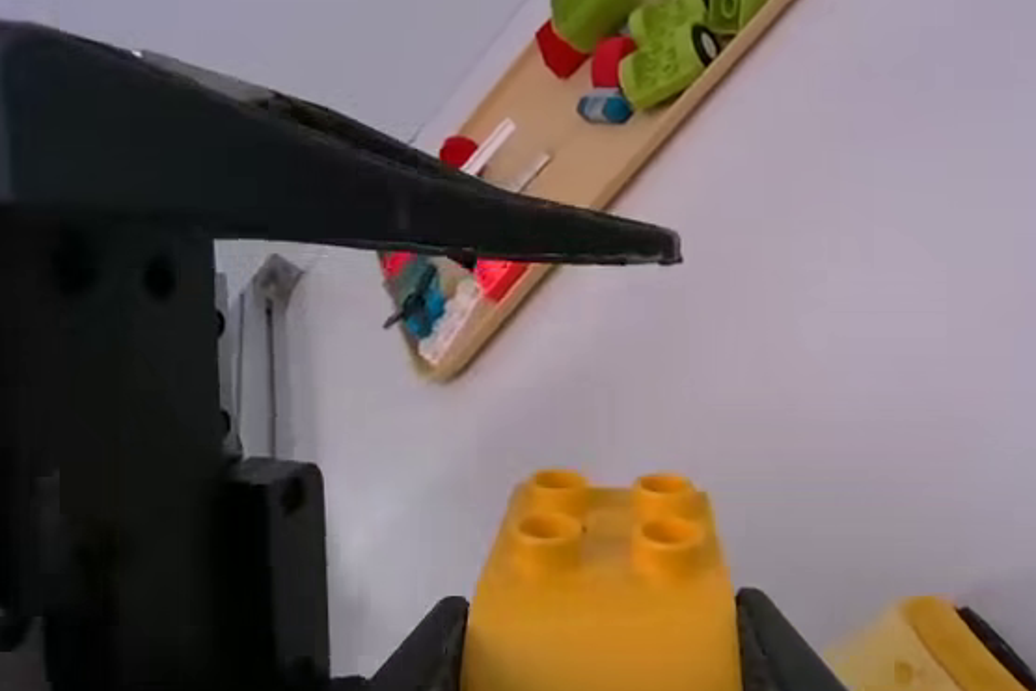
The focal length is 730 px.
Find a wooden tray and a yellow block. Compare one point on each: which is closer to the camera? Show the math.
Wooden tray: pixel (599, 161), depth ≈ 49.2 cm
Yellow block: pixel (602, 669), depth ≈ 8.0 cm
Comparison: 8.0 < 49.2
Closer to the camera: yellow block
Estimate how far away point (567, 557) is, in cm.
9.1
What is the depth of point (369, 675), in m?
0.408
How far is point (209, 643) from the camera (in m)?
0.124
